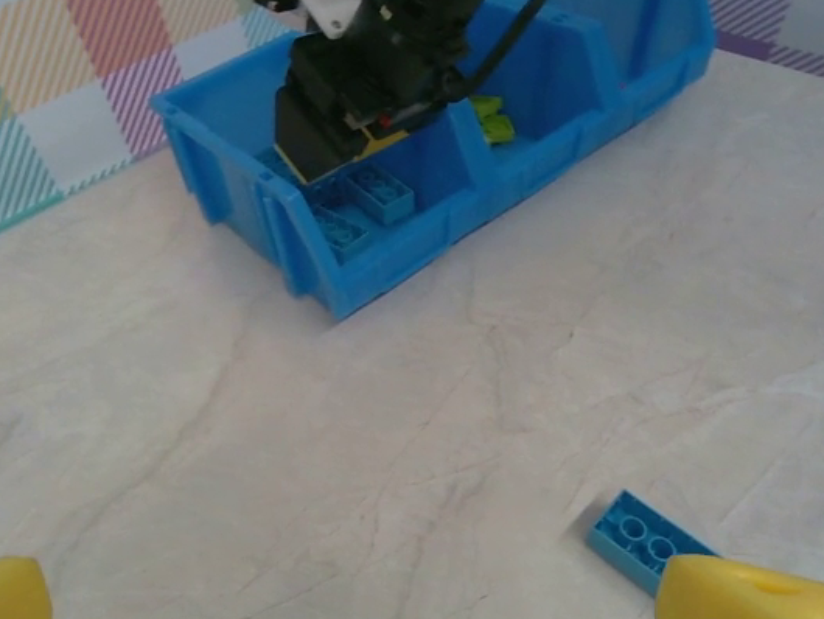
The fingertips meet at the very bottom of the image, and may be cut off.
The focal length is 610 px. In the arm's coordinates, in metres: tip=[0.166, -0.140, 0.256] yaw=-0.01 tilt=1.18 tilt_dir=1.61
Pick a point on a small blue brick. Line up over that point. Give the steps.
Small blue brick: at (633, 535)
Going straight down, the gripper lands: below the image
Offset right in the image ≈ 0.129 m
Offset up in the image ≈ 0.108 m
Image right, in the arm's axes = (cos(yaw), sin(yaw)) = (cos(-0.01), sin(-0.01)) = (1.000, -0.010)
Image up, in the arm's axes = (-sin(yaw), cos(yaw)) = (0.010, 1.000)
Move = offset right × image right + offset up × image up = 0.129 × (1.000, -0.010) + 0.108 × (0.010, 1.000) = (0.130, 0.107) m
New position = tip + move = (0.166, -0.140) + (0.130, 0.107) = (0.296, -0.033) m
Length of the move = √(0.130² + 0.107²) = 0.168 m
Already lined up (within 0.02 m)? 0.168 ≥ 0.02, so no
